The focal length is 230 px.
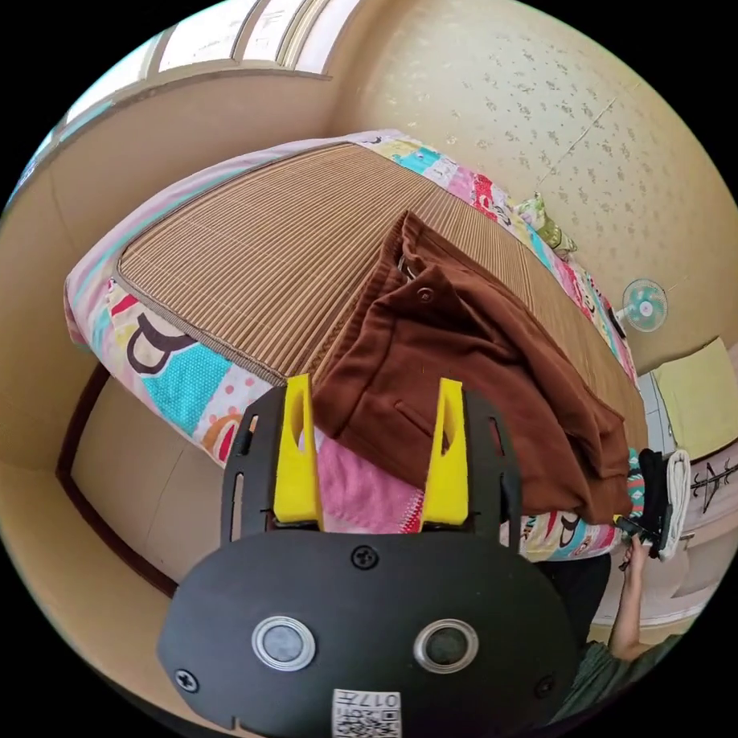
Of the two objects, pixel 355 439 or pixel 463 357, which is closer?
pixel 355 439

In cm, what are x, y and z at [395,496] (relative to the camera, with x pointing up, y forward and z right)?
(-13.7, 22.0, 2.8)

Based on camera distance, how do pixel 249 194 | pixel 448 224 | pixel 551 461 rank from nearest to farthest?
pixel 551 461
pixel 249 194
pixel 448 224

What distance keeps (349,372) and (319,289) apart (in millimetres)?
130

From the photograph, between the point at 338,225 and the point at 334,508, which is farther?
the point at 338,225

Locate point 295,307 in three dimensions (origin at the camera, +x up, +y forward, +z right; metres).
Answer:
(0.079, 0.276, -0.094)

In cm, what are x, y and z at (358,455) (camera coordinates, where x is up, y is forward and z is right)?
(-9.1, 22.8, -1.2)

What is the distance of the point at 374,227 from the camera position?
408 mm

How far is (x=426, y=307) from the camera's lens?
0.30 meters

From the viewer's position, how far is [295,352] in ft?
0.83

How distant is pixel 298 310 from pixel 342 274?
0.10 metres

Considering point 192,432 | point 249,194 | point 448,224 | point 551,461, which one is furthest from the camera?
point 448,224

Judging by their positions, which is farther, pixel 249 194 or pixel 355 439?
pixel 249 194

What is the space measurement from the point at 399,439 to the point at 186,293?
1.081 feet

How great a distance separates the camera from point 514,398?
12.14 inches

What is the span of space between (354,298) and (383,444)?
0.20m

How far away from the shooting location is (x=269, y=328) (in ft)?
0.83

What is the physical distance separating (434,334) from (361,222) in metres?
0.28

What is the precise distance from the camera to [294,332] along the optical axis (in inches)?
10.28

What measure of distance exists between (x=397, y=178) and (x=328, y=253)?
1.703 ft

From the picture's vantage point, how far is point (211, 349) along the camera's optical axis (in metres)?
0.22

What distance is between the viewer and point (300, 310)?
27.5cm

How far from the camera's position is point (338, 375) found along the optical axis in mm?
249
